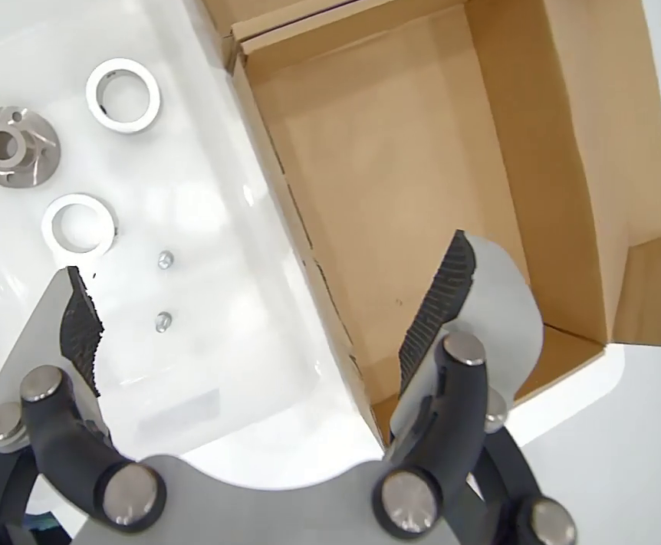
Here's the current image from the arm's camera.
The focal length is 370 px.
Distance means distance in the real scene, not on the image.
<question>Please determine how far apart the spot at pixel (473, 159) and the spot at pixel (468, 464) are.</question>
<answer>311 millimetres</answer>
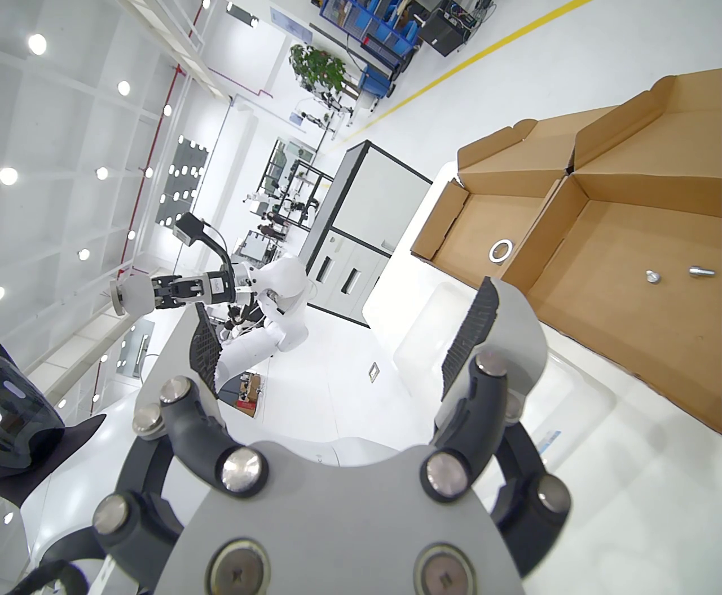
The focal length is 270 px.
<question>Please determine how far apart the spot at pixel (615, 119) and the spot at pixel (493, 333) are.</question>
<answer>531 millimetres</answer>
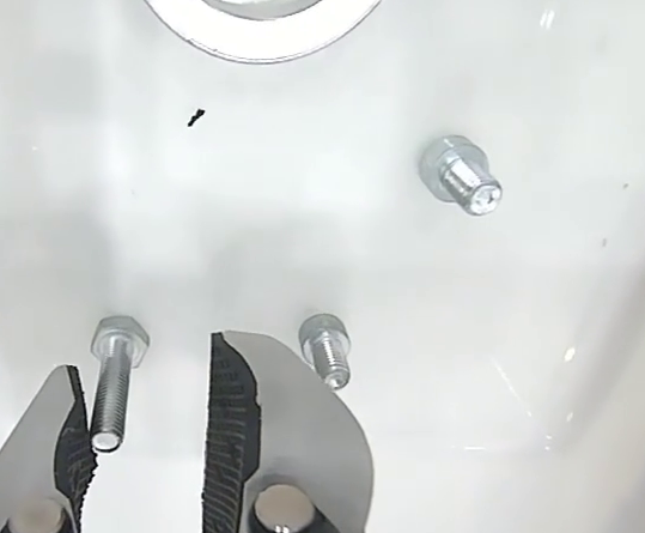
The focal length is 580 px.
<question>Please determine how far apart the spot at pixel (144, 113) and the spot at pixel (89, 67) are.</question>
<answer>14 millimetres</answer>
